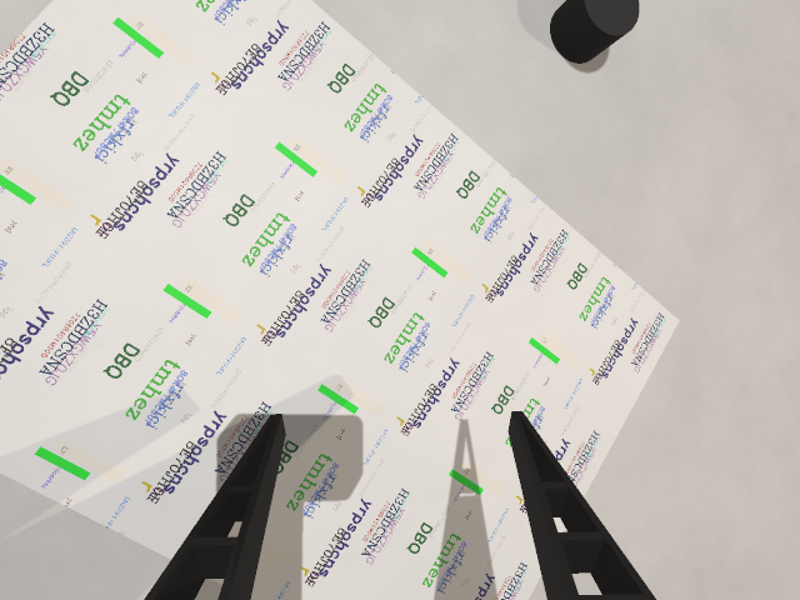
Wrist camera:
you're the gripper. is the sheet of paper near (296, 288) less than 0.1 m from your fingertips? Write 1 for yes and 0 for no. Answer: 1
how far sideways is the cylinder near (591, 26) from the tool tip
Answer in a sentence. Answer: The side offset from the fingertips to the cylinder near (591, 26) works out to 0.086 m to the right.
so is the spot at (725, 589) left of the tool tip or what
Write 1 for yes and 0 for no. Answer: 0
The spot at (710, 133), relative to the gripper: left side or right side? Answer in a sentence. Answer: To reach the spot at (710, 133), the hand has to go right.
Tell me the gap between the fingertips and the spot at (788, 573). Answer in a sentence. Answer: The Euclidean distance from the gripper fingertips to the spot at (788, 573) is 0.273 m.
gripper pushed 0.061 m where it points... still short of the cylinder near (591, 26)? Write 1 for yes and 0 for no. Answer: 1
Quick check: fingertips to the spot at (710, 133), along the approach axis, how far? Answer in a sentence. Answer: Projected onto the approach axis, the distance from the fingertips to the spot at (710, 133) comes to 0.153 m.
